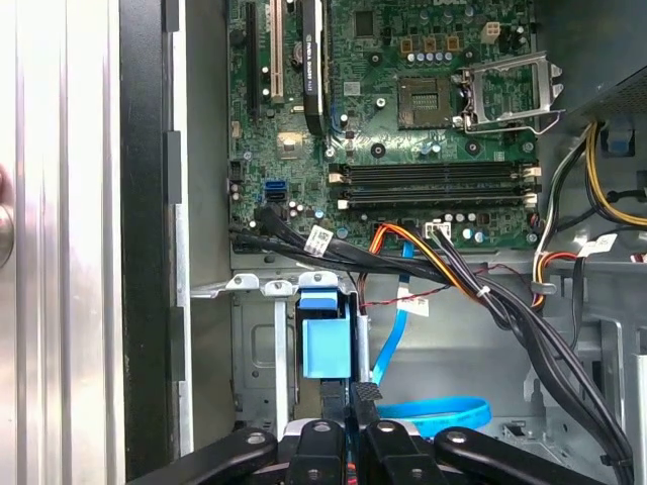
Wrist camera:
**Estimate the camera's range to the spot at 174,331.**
The distance from the camera to the spot at 174,331 is 170 mm.

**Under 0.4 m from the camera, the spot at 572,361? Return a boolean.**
true

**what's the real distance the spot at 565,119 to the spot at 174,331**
Between the spot at 565,119 and the spot at 174,331, the distance is 302 mm.

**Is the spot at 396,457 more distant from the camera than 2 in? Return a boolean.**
true

